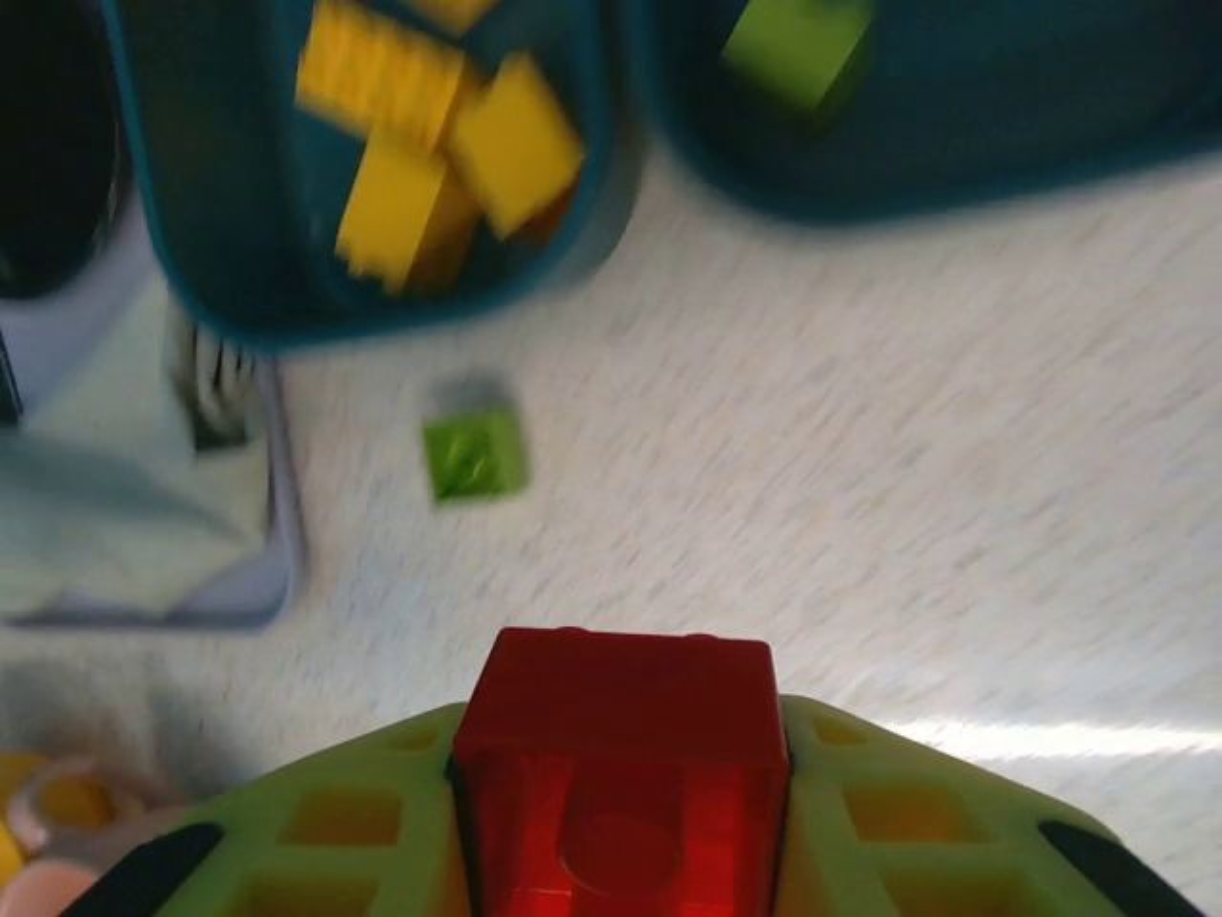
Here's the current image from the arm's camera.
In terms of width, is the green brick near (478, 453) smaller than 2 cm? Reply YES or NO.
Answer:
NO
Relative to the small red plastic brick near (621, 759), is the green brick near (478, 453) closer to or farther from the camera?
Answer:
farther
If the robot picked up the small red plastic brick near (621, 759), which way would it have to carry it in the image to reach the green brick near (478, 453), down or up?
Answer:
up
